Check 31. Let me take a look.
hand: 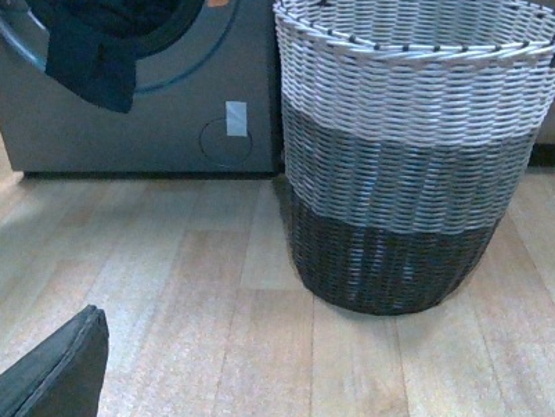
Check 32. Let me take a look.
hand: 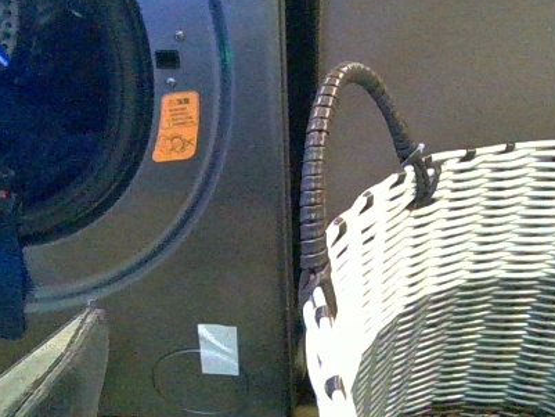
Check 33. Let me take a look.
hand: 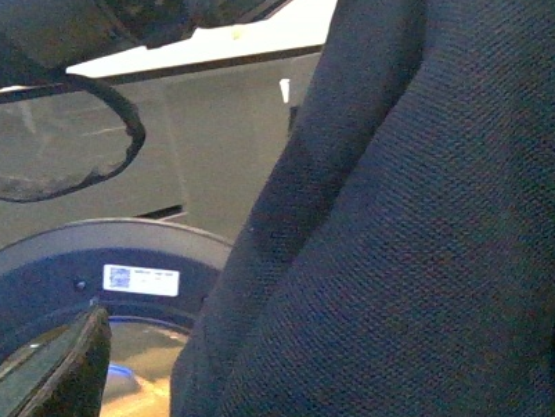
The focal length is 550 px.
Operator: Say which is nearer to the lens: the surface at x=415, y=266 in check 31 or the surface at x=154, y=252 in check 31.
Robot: the surface at x=415, y=266 in check 31
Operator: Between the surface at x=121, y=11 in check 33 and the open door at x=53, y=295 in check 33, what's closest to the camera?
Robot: the surface at x=121, y=11 in check 33
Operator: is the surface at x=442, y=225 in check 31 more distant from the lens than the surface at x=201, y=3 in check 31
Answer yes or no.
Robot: no
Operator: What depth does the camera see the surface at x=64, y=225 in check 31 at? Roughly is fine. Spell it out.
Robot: one hundred eight centimetres
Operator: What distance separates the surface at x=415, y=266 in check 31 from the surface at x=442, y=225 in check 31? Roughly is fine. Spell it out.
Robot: eight centimetres
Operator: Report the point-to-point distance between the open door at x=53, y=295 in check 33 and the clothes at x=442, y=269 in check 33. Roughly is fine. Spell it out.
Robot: fifty-three centimetres
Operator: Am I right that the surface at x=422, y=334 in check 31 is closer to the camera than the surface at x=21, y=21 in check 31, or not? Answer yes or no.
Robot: yes
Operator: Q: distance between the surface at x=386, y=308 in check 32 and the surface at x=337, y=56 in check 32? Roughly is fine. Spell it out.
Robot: twenty centimetres
